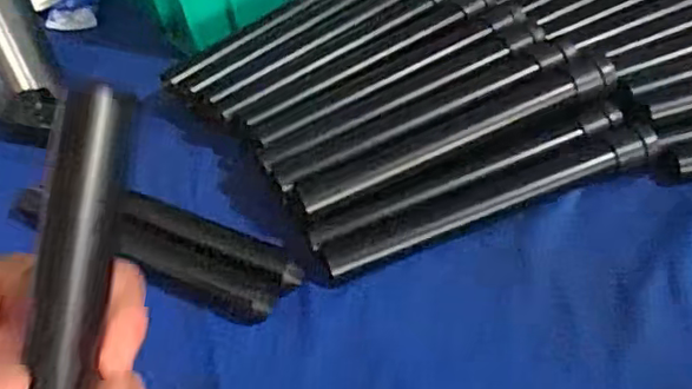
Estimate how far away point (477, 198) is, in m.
0.462
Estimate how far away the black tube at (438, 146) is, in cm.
49.1
